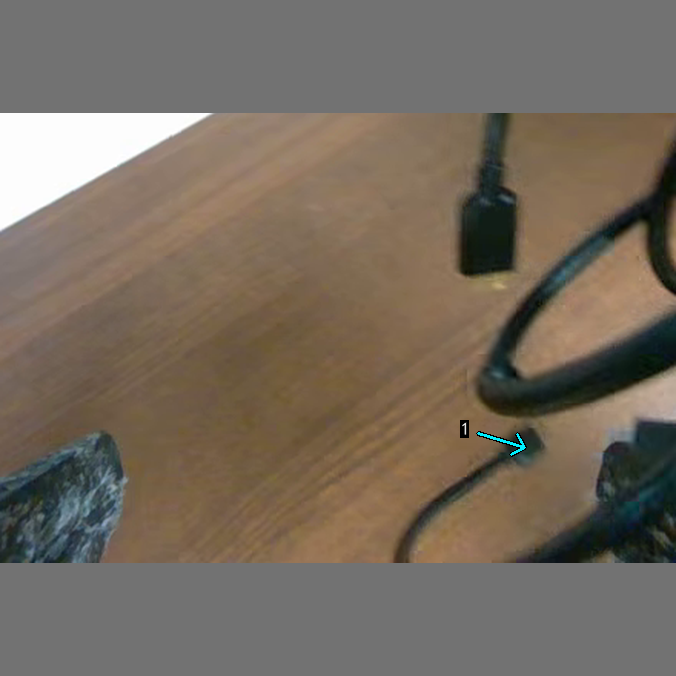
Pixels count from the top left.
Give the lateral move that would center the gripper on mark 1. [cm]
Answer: right 11.2
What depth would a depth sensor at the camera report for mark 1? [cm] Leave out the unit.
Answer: 35.8
